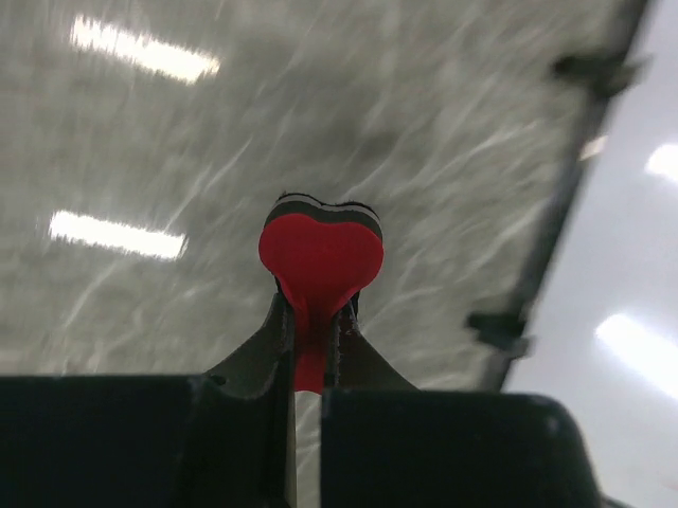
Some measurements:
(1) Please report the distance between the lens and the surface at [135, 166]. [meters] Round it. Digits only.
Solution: 0.19
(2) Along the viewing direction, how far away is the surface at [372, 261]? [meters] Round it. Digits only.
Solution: 0.13
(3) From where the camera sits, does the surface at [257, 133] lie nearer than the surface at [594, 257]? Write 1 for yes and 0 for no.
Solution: 1
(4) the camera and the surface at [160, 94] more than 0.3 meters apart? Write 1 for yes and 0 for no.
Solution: 0
